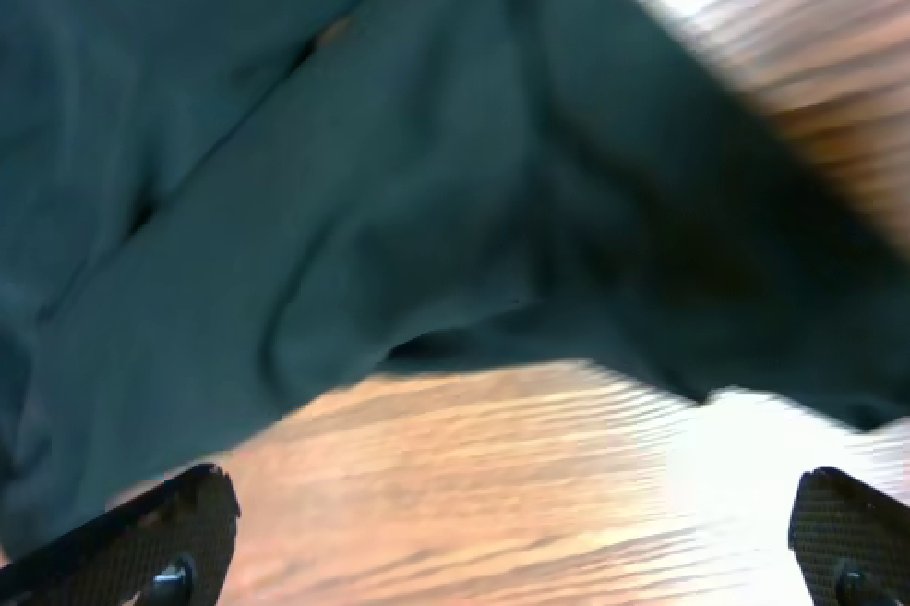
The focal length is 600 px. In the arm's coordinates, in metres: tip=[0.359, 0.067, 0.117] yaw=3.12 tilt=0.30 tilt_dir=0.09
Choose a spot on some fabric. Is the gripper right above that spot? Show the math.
Fabric: pixel (253, 218)
Spot straight below the gripper: (625, 229)
Gap right in the picture ≈ -0.142 m
Gap up in the picture ≈ -0.009 m
Picture right, in the arm's axes = (cos(yaw), sin(yaw)) = (cos(3.12), sin(3.12)) = (-1.000, 0.022)
Picture up, in the arm's axes = (-sin(yaw), cos(yaw)) = (-0.022, -1.000)
Move = gap right · picture right + gap up · picture up = -0.142 · (-1.000, 0.022) + (-0.009) · (-0.022, -1.000) = (0.142, 0.006) m
Target = tip + move = (0.359, 0.067) + (0.142, 0.006) = (0.501, 0.073) m
Length of the move = √(0.142² + 0.006²) = 0.142 m
Lined up (within 0.02 m)? 0.142 ≥ 0.02, so no
